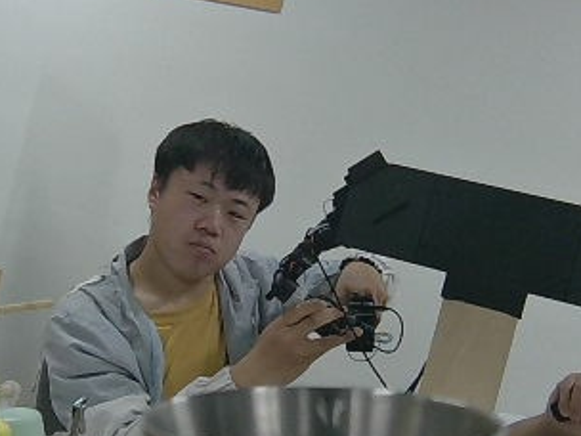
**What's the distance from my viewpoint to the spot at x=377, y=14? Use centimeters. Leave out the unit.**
254.3

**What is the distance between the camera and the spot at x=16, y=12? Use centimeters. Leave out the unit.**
277.8

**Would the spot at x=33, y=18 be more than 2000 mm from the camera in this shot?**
Yes.

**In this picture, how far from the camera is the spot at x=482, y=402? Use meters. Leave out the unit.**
1.106

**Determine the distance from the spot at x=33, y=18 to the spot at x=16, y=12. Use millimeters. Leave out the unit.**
64

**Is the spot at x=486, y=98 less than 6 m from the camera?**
Yes.

